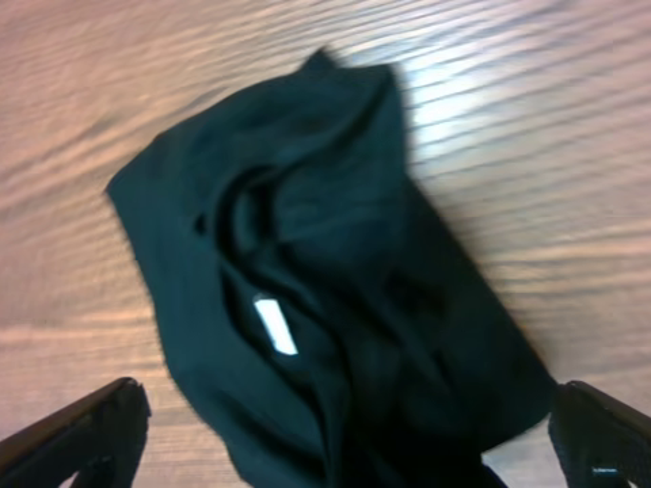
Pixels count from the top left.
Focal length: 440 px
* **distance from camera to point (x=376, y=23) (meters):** 0.232
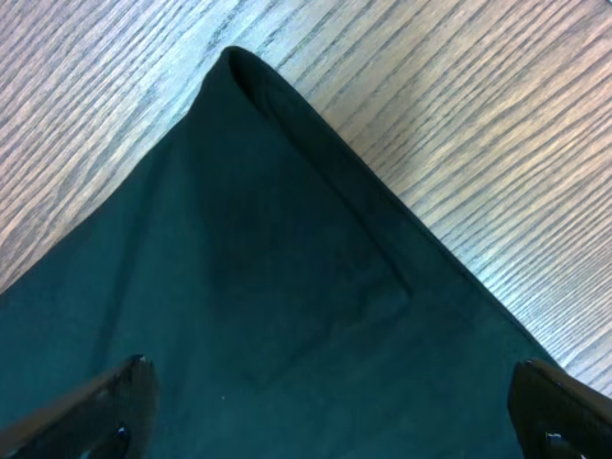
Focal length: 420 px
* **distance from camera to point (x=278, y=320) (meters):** 0.243
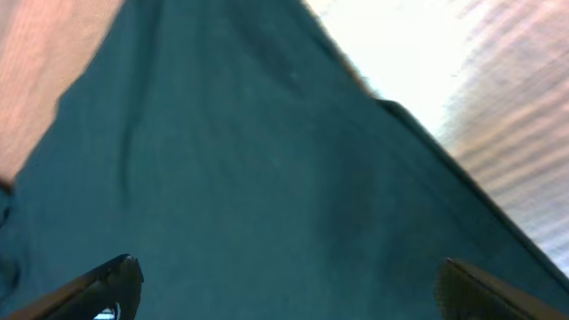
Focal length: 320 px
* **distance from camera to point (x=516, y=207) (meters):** 0.170
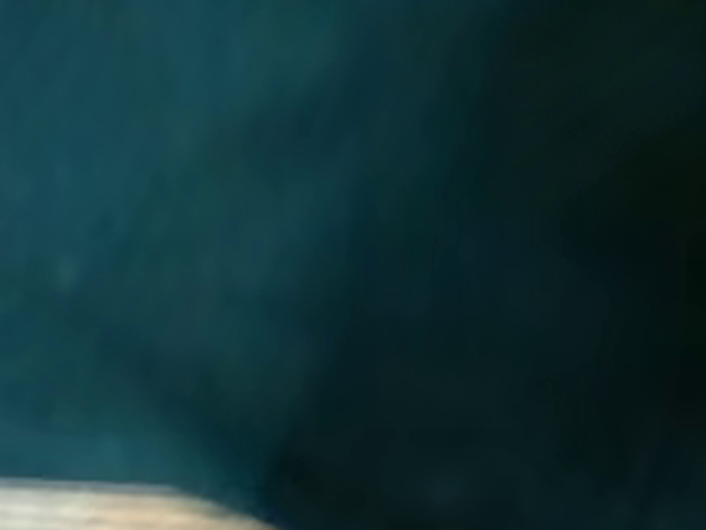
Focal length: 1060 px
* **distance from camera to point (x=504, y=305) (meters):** 0.135
